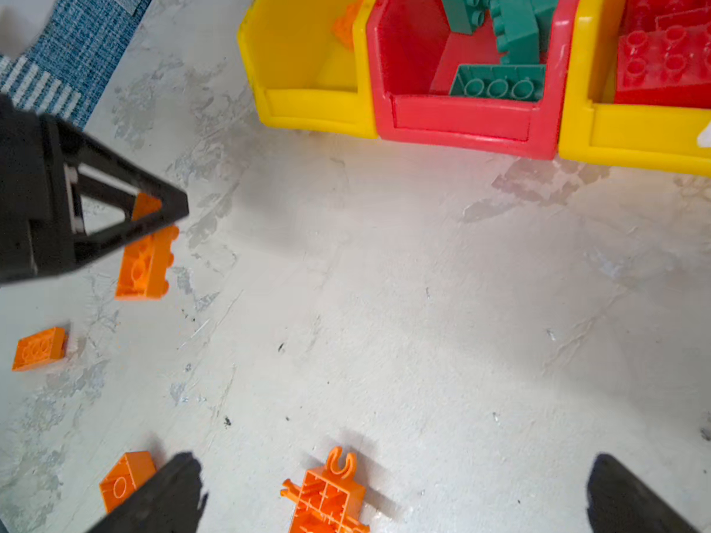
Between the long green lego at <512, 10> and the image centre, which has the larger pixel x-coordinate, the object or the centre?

the object

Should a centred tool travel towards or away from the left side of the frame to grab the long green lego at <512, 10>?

away from

